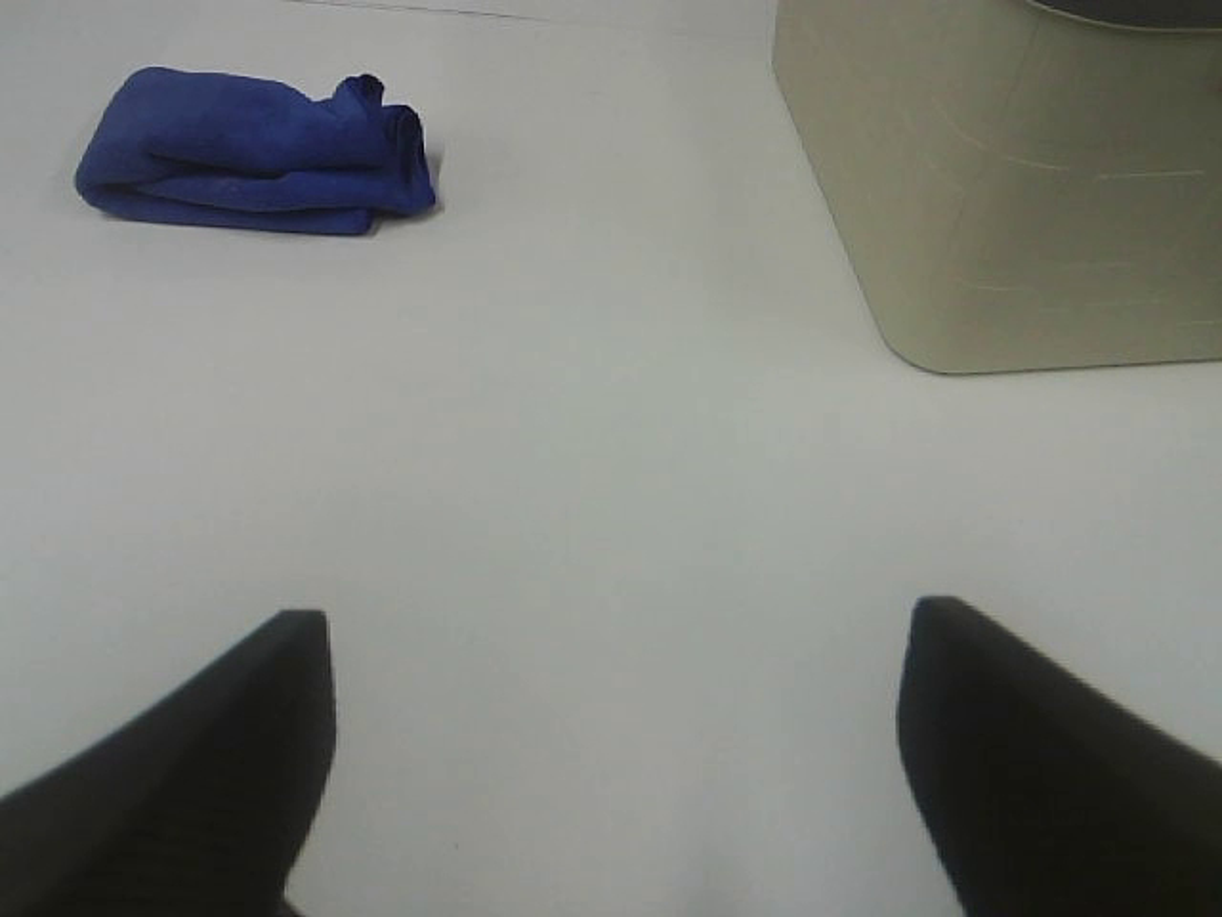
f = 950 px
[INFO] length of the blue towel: 170 mm
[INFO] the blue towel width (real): 81 mm
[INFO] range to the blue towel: 499 mm
